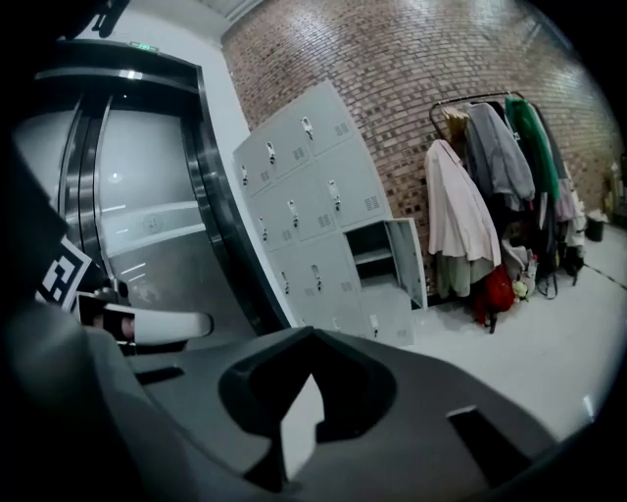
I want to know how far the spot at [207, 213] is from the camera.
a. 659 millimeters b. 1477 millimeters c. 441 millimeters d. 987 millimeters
d
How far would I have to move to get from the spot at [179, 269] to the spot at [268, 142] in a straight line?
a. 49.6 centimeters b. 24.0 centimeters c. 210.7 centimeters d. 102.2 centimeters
d
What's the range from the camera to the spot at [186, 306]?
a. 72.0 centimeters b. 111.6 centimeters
a
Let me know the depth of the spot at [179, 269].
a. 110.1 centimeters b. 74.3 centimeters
b
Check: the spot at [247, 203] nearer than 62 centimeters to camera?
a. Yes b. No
b
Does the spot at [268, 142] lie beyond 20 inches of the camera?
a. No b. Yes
b
